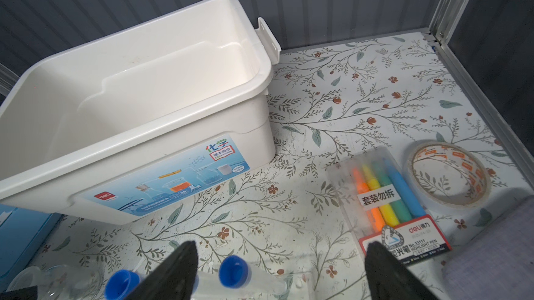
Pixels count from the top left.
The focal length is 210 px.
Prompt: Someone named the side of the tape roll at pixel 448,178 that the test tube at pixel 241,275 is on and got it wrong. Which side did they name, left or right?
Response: right

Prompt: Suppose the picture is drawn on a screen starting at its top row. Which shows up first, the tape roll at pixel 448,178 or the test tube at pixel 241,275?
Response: the tape roll

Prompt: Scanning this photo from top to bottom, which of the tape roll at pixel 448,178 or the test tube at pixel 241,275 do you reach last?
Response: the test tube

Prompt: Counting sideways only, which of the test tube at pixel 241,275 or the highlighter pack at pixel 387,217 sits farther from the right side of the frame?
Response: the test tube

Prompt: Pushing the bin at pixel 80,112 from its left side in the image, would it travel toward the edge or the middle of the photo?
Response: the middle

